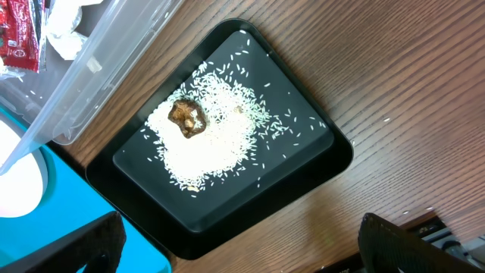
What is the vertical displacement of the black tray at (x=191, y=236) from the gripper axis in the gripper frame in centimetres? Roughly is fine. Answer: 21 centimetres down
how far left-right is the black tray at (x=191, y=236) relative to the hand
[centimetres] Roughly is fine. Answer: 7 centimetres left
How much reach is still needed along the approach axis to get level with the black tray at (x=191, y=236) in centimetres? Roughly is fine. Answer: 19 centimetres
